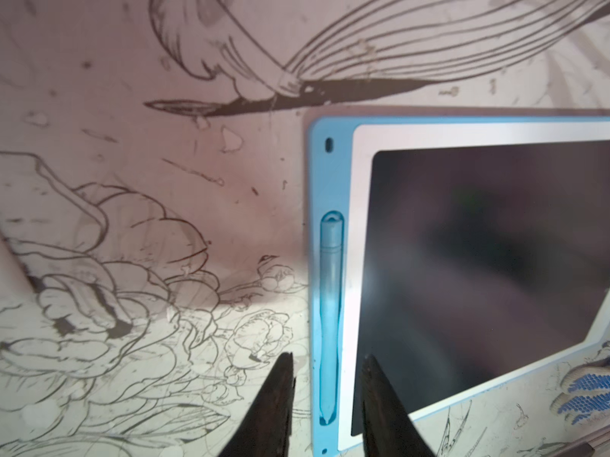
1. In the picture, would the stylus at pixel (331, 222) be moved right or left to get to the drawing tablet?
right
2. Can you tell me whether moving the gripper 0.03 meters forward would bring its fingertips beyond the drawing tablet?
No
